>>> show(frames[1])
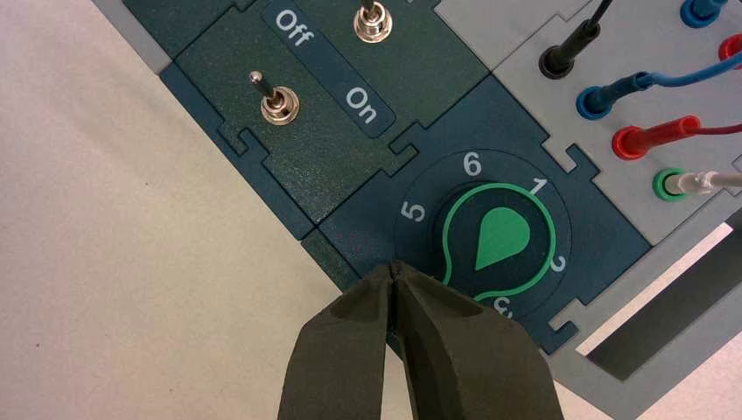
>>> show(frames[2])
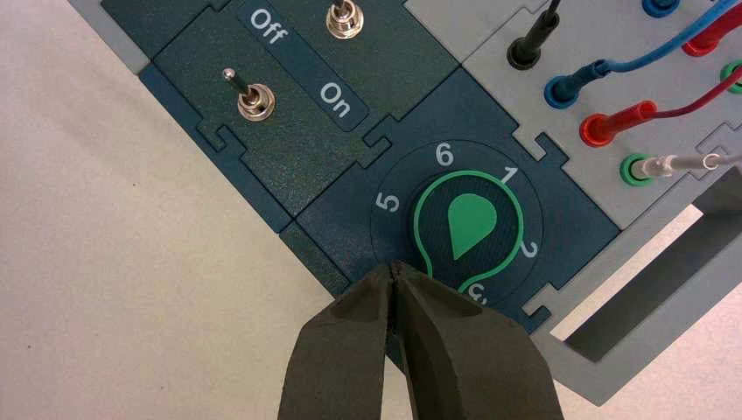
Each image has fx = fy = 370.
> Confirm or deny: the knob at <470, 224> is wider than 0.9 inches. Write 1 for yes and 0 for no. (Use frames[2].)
1
